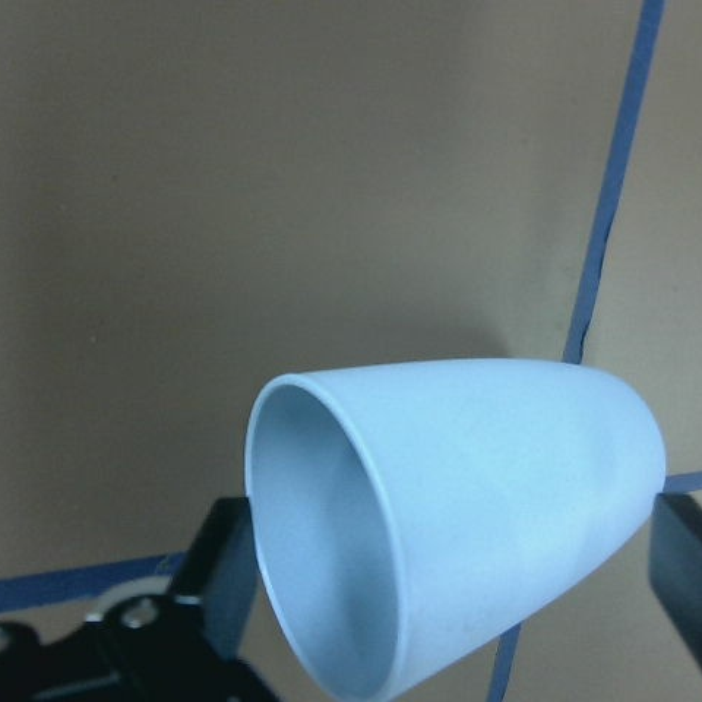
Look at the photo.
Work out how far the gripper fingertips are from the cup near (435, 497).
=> Approximately 0.7 in
